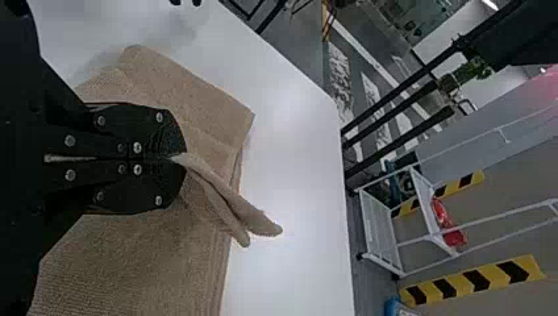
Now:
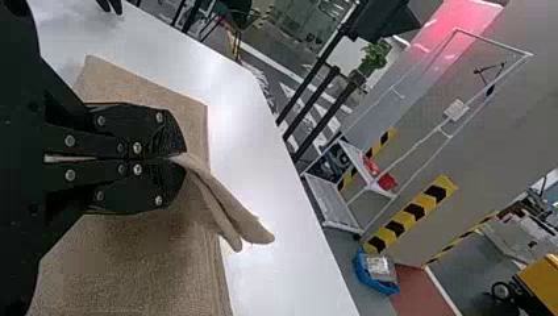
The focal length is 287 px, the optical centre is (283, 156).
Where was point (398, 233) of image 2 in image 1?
[446, 295]
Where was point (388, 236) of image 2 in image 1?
[433, 293]
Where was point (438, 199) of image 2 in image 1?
[513, 280]
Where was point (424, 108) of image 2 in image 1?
[533, 163]
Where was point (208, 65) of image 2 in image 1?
[281, 97]
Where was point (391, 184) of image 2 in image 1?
[458, 243]
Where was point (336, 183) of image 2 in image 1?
[391, 209]
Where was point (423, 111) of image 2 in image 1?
[529, 166]
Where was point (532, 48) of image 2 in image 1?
out of view
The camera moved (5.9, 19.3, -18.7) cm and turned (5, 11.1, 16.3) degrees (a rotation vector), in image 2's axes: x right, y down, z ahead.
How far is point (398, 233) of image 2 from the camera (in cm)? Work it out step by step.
Match in image 1: (446, 295)
Lens distortion: small
With the camera's turn undone = (446, 295) rotated by (-5, -11.1, -16.3) degrees = (417, 270)
Shift in y = 270 - 233 = 37 px
Pixels from centre = 270 - 156 = 114 px
Depth = (focal length * move down - pixels from centre * move ahead) / shift = (287 * 19.3 - 114 * (-18.7)) / 37 = (5539.1 - (-2131.8)) / 37 = 7670.9 / 37 = 207.3 cm
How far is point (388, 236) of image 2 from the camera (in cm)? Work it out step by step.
Match in image 1: (433, 293)
Lens distortion: small
With the camera's turn undone = (433, 293) rotated by (-5, -11.1, -16.3) degrees = (406, 272)
Shift in y = 272 - 236 = 36 px
Pixels from centre = 272 - 156 = 116 px
Depth = (focal length * move down - pixels from centre * move ahead) / shift = (287 * 19.3 - 116 * (-18.7)) / 36 = (5539.1 - (-2169.2)) / 36 = 7708.3 / 36 = 214.1 cm
